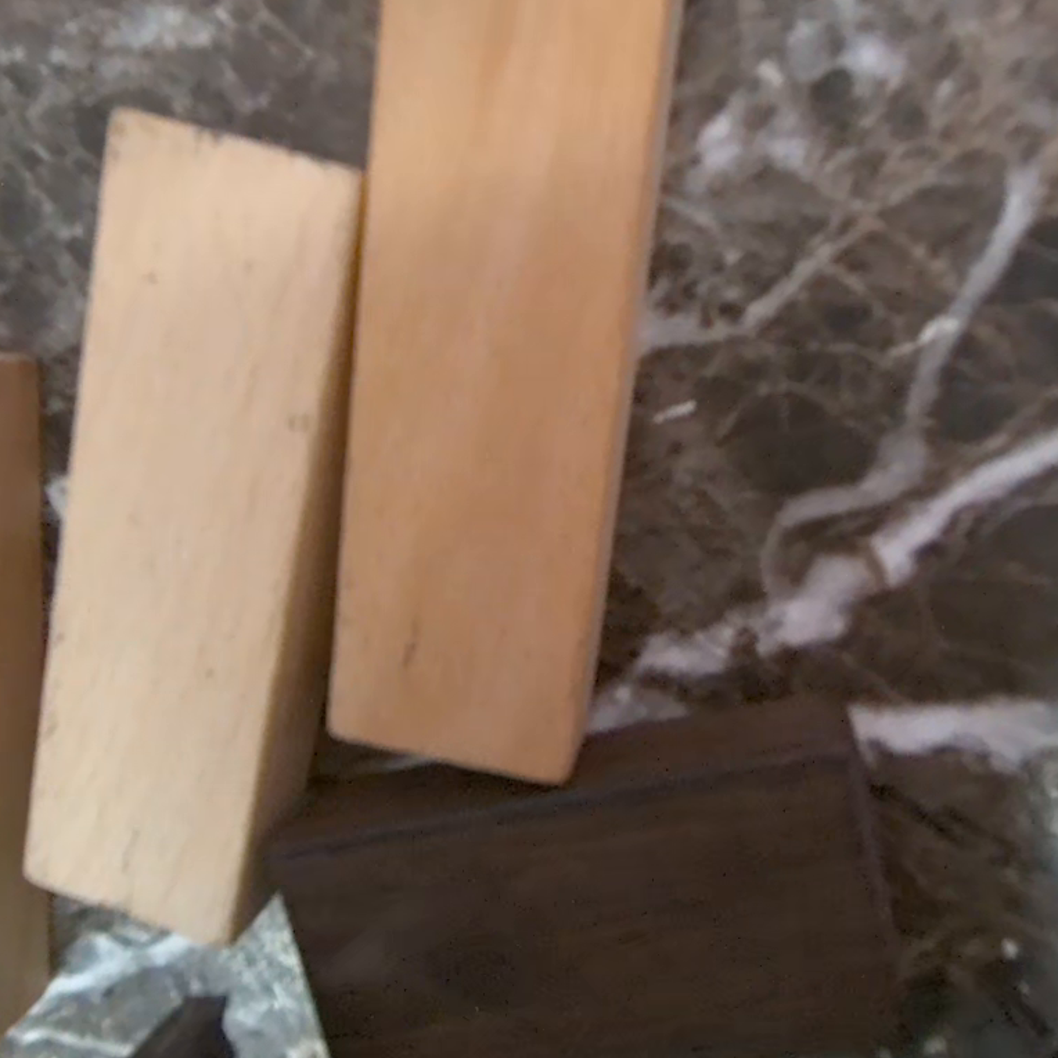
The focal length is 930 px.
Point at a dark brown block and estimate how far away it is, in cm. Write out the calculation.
Location: (592, 903)
Edges: (305, 963), (879, 867)
Span in pixels = sqrt((879 - 305)**2 + (963 - 867)**2) = 582 px
Actual span ~ 5.8 cm
Depth = focal length * actual span / span in pixels = 930 * 5.8 / 582 = 9.3 cm
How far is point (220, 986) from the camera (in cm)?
11.5
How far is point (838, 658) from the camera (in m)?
0.097
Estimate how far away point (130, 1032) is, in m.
0.118
